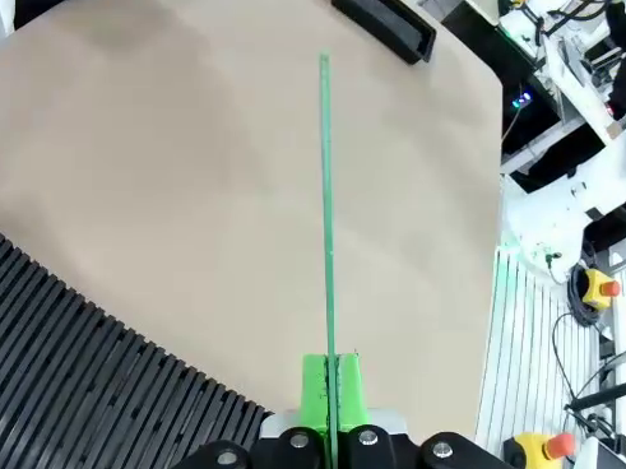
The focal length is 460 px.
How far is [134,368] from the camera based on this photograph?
0.270 metres

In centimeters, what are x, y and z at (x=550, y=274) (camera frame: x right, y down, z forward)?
(49.6, 8.0, 87.9)

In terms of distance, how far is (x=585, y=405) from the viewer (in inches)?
26.13

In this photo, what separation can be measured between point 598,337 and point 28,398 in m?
1.123

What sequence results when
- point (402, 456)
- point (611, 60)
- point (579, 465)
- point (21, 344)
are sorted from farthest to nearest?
point (611, 60)
point (579, 465)
point (21, 344)
point (402, 456)

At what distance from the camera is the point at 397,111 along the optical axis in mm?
606

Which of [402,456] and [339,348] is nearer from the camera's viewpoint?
[402,456]

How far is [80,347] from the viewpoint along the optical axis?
25.7 cm

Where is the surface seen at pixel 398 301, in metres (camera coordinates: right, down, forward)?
(0.084, 0.066, 0.449)

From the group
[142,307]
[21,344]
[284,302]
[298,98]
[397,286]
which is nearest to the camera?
[21,344]

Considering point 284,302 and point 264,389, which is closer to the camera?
point 264,389

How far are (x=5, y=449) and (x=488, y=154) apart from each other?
721 mm

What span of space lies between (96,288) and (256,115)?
0.246 meters

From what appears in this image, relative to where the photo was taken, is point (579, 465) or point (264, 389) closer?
point (264, 389)

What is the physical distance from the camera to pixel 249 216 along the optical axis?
400 millimetres

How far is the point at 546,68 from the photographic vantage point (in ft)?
5.459

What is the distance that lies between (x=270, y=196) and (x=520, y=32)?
1.695 meters

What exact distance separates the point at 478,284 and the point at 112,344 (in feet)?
1.381

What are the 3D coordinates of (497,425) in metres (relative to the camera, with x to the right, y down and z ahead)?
(0.295, 0.304, 0.655)

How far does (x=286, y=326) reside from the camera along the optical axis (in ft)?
1.210

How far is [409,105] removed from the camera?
0.633 metres

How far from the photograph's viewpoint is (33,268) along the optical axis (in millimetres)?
261

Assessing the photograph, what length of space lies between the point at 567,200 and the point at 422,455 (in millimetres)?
874
